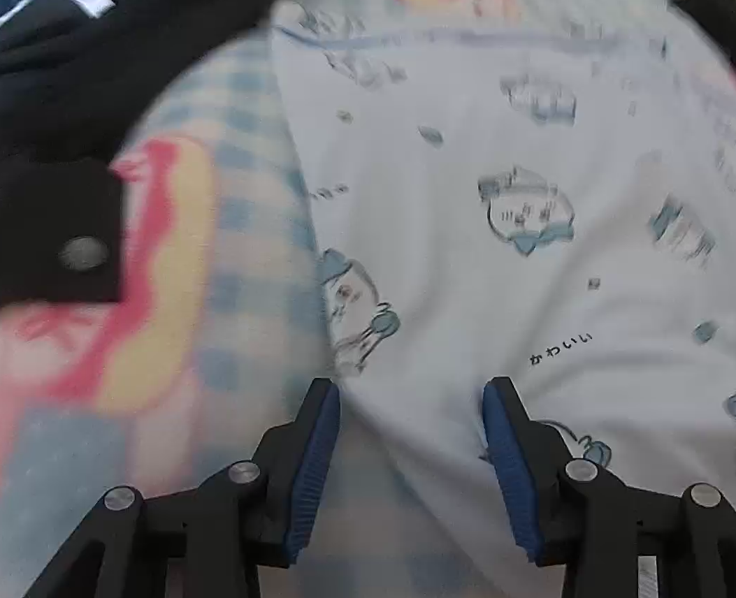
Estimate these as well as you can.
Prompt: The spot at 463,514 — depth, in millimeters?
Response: 103 mm

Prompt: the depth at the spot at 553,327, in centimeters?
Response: 12.8 cm

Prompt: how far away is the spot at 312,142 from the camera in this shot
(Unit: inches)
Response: 6.0 in

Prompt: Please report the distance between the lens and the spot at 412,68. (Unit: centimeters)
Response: 19.4 cm

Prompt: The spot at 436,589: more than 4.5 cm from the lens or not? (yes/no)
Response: yes

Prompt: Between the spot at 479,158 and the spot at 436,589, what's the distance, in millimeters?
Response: 152 mm

